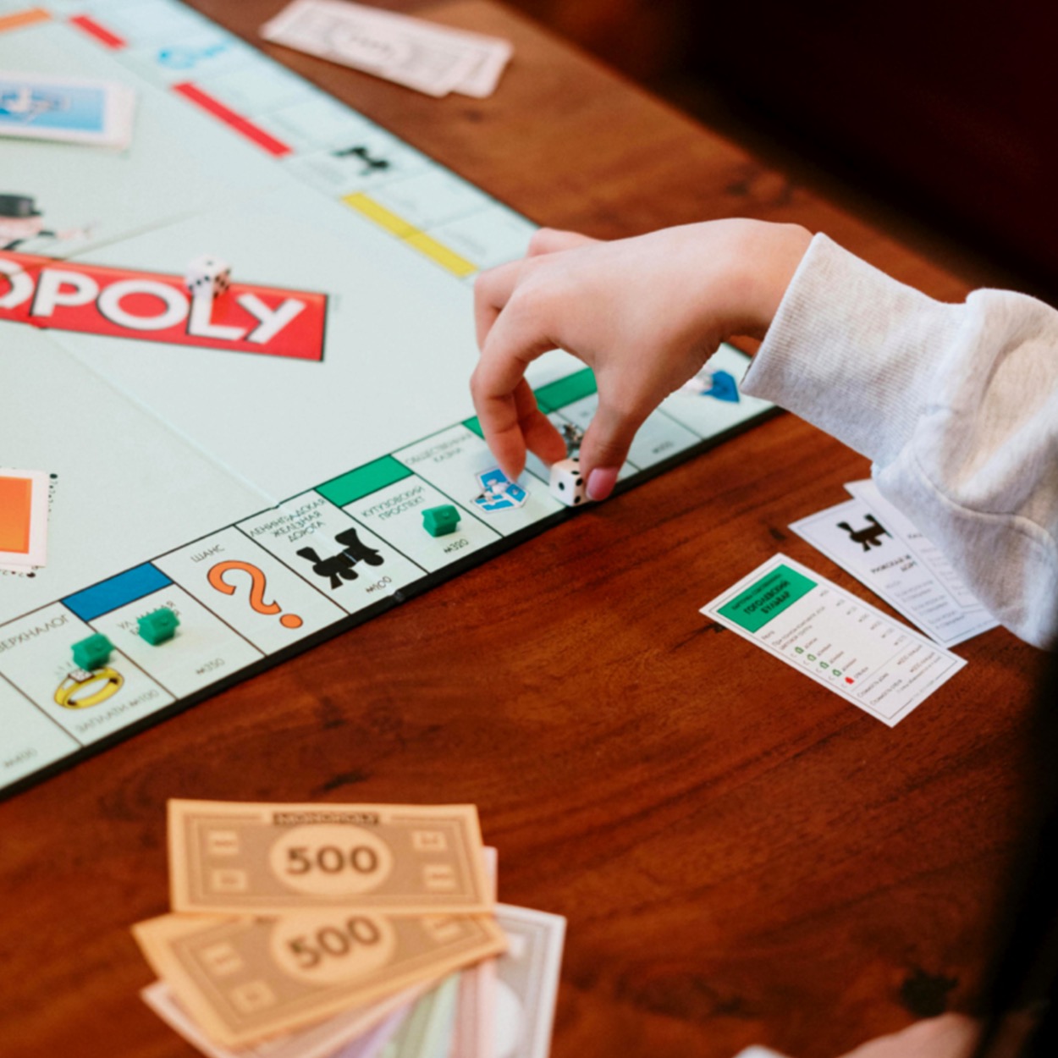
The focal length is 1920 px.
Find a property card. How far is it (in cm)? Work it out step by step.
Position in the image: (834, 639)
Edge pixels: (729, 588), (936, 688)
Size in pixels = sqrt((936 - 729)^2 + (688 - 588)^2) = 230 px
Actual size ≈ 8.5 cm
Depth = focal length * actual size / size in pixels = 1920 * 8.5 / 230 = 71.0 cm
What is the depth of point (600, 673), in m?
0.684
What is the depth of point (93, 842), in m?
0.608
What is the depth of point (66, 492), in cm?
71.9
